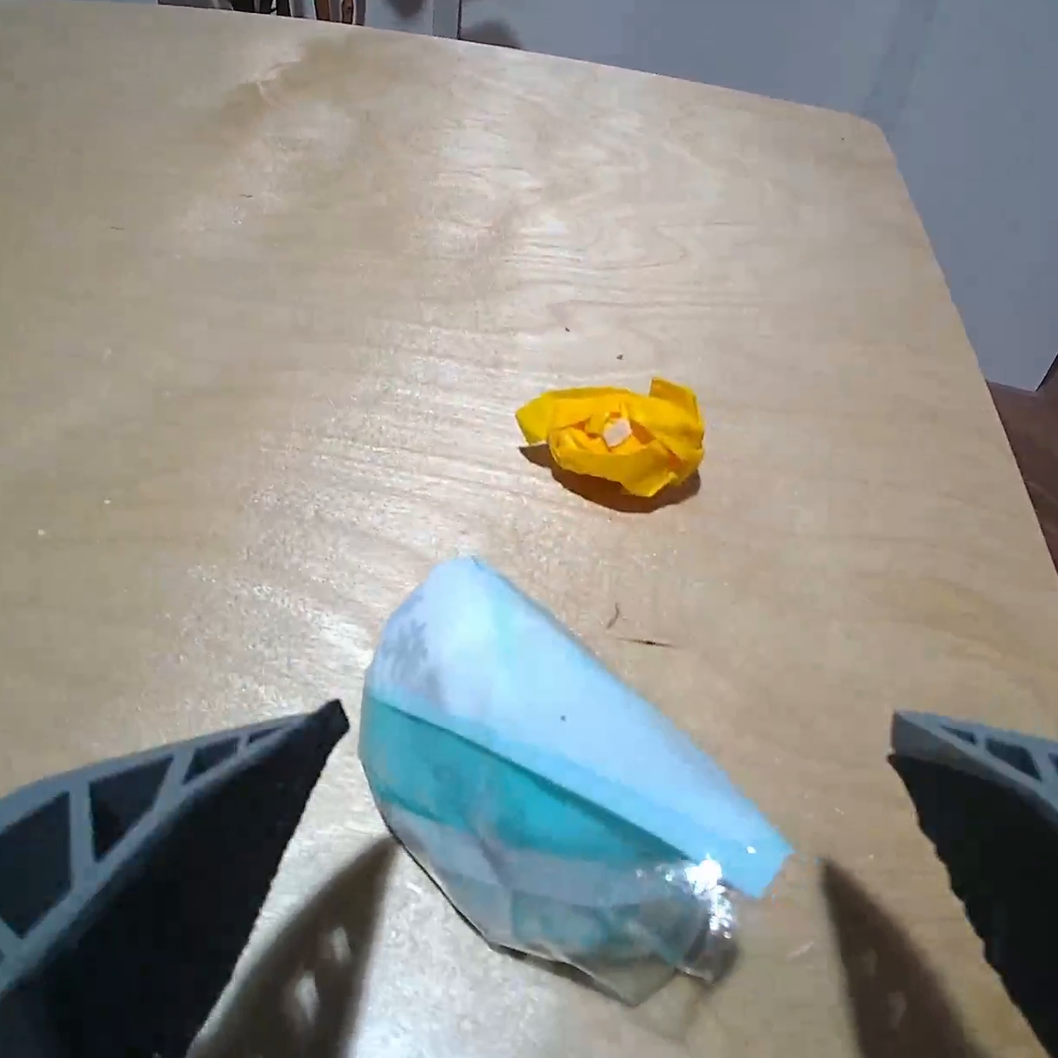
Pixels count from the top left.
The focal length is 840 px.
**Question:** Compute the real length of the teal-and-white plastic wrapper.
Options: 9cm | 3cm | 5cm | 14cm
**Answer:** 9cm

